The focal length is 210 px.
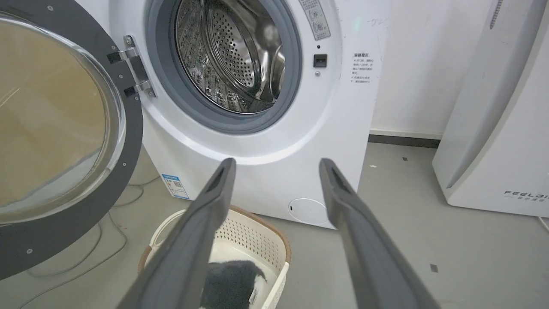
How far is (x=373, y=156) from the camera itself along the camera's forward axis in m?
0.88

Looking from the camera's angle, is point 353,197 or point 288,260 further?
point 288,260

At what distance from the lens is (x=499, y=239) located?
540mm

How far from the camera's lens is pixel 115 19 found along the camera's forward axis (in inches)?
16.68

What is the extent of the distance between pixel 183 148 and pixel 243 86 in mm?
364

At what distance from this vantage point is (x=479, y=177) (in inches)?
21.41

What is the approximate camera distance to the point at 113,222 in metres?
0.73

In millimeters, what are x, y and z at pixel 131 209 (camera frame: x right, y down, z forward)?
(-529, 218, 778)

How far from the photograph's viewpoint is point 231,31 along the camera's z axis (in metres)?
0.72

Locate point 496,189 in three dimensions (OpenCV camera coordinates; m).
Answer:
(0.609, 0.104, 0.547)

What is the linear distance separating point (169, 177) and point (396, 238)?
0.72 metres

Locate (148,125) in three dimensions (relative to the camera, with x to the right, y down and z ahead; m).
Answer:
(-0.338, -0.071, 0.565)

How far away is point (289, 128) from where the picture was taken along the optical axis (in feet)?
1.50

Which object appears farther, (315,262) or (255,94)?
(255,94)

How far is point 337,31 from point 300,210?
0.44m

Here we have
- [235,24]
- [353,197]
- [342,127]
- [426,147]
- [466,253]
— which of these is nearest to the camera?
[353,197]

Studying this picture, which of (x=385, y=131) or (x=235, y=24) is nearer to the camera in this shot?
(x=235, y=24)

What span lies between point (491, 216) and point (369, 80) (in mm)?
636

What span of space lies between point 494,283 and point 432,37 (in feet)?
2.36

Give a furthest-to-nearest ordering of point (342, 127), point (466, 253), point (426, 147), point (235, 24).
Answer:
1. point (426, 147)
2. point (235, 24)
3. point (466, 253)
4. point (342, 127)

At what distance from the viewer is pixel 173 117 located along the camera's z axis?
1.796 ft

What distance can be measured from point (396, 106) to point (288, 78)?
636mm

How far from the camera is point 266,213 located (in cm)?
64.7
